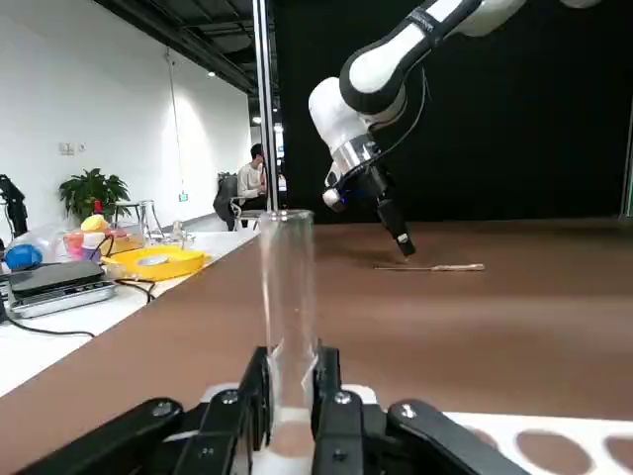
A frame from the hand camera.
(1) how much further back is point 379,115 compared to point 125,340
Give it in metres.
Solution: 0.211 metres
(2) Of point 536,368 and point 418,224, which sits deeper in the scene?
Solution: Point 418,224
(3) Which of point 559,329 and point 304,48 is at the greater distance from the camera?
Solution: Point 304,48
(4) What is the distance between the camera and point 566,67? Give it in metres.
Solution: 1.162 metres
